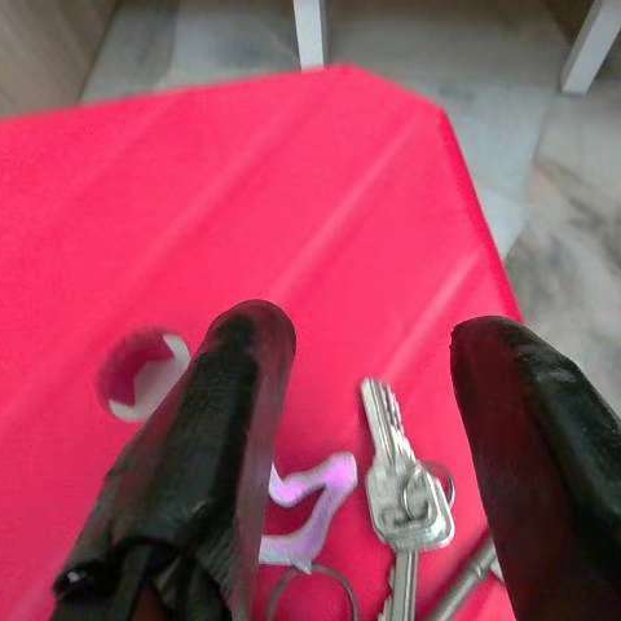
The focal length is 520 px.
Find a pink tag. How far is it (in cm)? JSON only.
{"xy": [331, 475], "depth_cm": 13.8}
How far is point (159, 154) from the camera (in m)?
0.195
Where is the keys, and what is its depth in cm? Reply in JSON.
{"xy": [401, 489], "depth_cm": 13.6}
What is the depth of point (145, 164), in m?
0.193
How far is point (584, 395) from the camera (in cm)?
6.5
